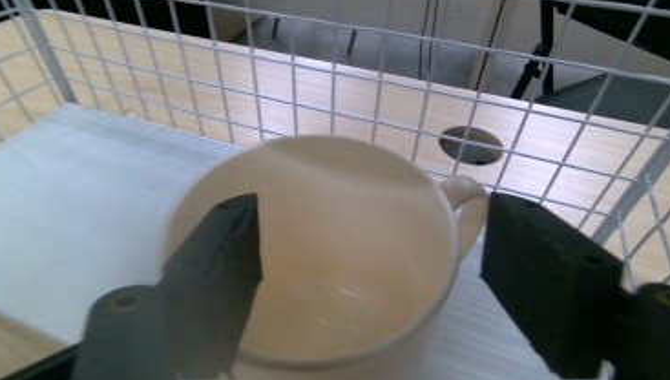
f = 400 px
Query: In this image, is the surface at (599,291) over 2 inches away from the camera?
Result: Yes.
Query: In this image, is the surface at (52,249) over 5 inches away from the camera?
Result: Yes.
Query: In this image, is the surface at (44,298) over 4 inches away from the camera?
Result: Yes.
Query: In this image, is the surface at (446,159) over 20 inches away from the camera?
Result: No.
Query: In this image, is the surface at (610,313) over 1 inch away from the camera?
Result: Yes.
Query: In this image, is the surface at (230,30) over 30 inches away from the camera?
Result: Yes.
